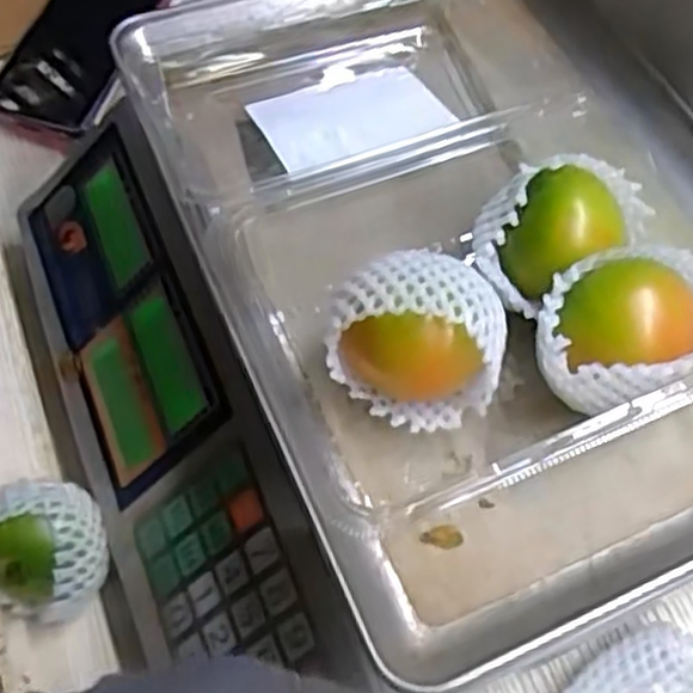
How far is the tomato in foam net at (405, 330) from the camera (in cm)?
31.4
